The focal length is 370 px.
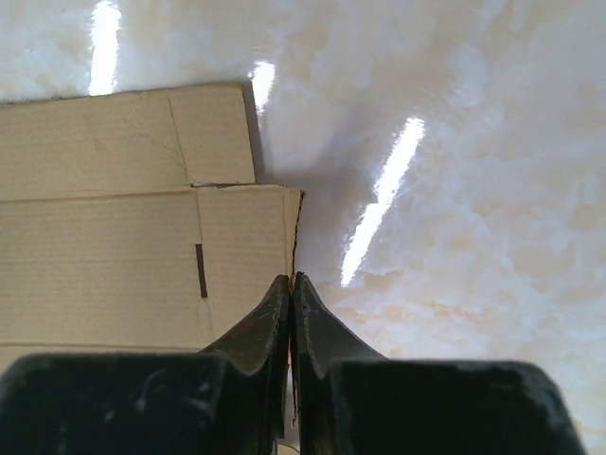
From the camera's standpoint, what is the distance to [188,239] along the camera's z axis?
0.666ft

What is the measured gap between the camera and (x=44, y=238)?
0.210 meters

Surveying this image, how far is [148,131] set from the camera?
0.598ft

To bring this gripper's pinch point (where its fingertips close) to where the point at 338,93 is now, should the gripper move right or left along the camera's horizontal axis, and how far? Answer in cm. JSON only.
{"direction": "right", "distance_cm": 2.0}

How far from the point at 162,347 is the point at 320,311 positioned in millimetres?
166

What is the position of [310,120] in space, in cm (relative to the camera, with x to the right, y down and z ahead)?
(0.3, -5.1, 17.2)

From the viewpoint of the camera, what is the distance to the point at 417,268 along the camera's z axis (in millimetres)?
200

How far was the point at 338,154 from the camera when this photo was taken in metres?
0.178

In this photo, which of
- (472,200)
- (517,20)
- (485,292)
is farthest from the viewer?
(485,292)

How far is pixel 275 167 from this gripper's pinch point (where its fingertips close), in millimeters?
63

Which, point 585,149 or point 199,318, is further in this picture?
point 199,318

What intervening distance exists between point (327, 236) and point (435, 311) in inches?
3.03

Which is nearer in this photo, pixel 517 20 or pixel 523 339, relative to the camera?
pixel 517 20

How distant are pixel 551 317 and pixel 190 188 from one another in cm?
21.0

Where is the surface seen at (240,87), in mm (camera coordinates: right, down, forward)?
(-29, -65, 168)

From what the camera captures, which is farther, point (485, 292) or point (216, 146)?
point (485, 292)

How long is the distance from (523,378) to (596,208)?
190mm

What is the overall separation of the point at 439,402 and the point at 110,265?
0.220m

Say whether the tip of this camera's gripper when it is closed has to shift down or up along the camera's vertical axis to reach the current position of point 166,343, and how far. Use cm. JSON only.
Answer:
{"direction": "down", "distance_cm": 5.0}

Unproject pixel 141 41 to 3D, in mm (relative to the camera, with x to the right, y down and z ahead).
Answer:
(-72, -85, 165)

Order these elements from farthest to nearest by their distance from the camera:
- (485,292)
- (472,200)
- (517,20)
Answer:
1. (485,292)
2. (472,200)
3. (517,20)

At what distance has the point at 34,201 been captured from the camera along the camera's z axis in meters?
0.202

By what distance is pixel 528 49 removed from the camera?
0.151 meters

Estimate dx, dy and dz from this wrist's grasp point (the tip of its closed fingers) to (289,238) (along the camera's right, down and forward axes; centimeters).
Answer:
(-0.3, -1.6, 4.6)

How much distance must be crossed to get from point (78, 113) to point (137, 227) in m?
0.064

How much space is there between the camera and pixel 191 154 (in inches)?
7.26

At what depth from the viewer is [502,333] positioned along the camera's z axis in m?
0.213
